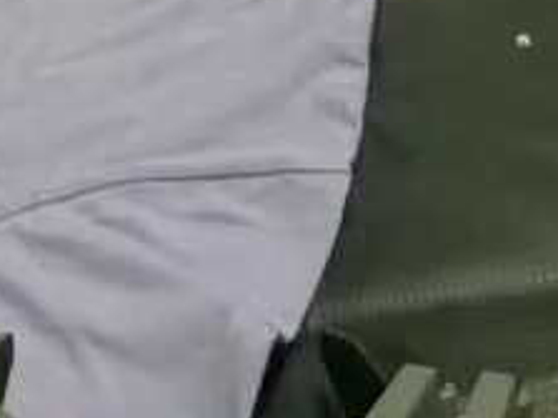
The estimated depth of the surface at [248, 241] from the camera is 0.285 m.
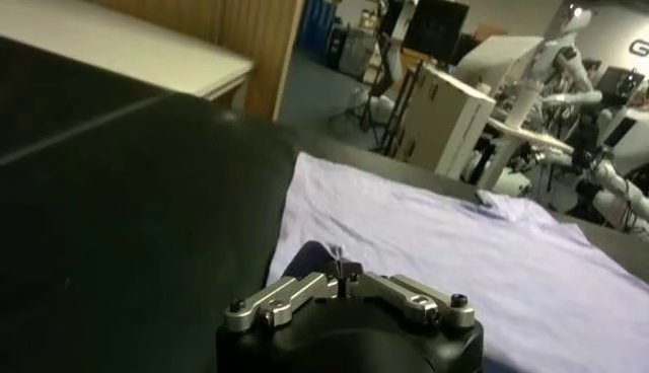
The estimated depth of the surface at [22, 99] from the camera is 0.442 m.
